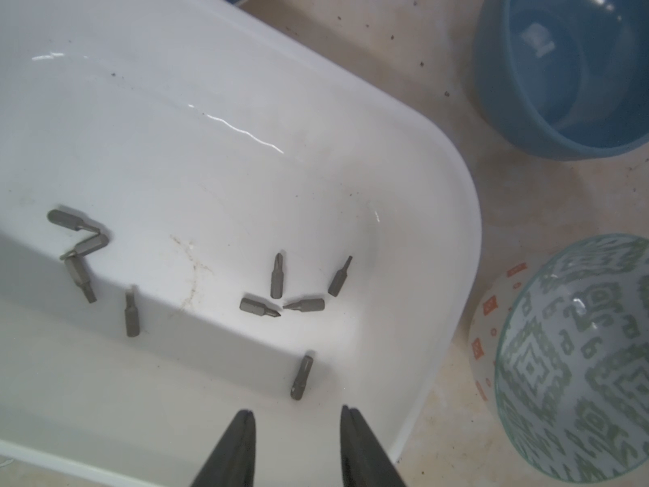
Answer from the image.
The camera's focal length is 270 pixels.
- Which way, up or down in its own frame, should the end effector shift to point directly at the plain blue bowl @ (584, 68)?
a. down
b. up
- b
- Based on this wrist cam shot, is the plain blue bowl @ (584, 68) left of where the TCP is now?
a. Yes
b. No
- b
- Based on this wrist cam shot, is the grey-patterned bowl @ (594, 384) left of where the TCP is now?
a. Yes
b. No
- b
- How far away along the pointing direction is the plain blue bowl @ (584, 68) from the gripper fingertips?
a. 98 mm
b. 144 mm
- b
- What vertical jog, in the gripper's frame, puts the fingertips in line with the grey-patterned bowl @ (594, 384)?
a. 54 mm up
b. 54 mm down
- b
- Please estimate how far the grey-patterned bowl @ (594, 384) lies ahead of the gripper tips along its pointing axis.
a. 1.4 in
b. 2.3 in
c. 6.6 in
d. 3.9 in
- b
